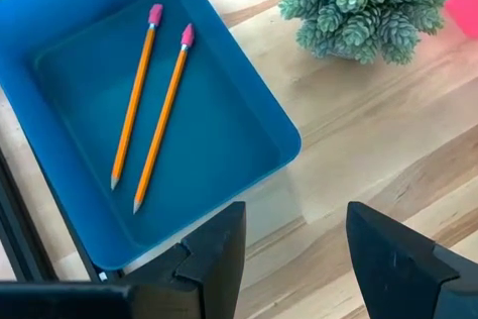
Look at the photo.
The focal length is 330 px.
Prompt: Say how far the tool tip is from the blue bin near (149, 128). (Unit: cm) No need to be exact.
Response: 26 cm

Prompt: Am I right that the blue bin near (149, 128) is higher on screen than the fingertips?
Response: yes

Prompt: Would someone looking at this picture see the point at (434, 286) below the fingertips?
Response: yes

